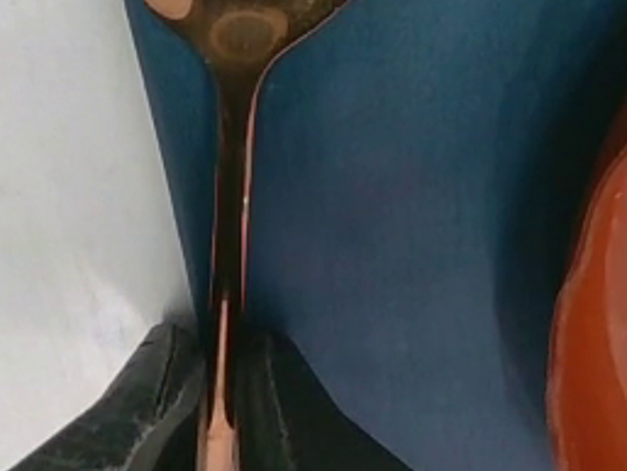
The surface at (x=530, y=15) and the surface at (x=64, y=413): which is further from the camera? Reply in plain English.
Answer:
It would be the surface at (x=64, y=413).
Find the depth of the surface at (x=198, y=418). Reply in plain English.
Answer:
Around 0.112 m.
In this picture, how far from the camera is the surface at (x=264, y=96)? Reply in plain English.
Answer:
About 0.123 m from the camera.
Need depth of the surface at (x=618, y=20) from the camera. Reply in plain English.
Answer:
0.123 m, roughly.
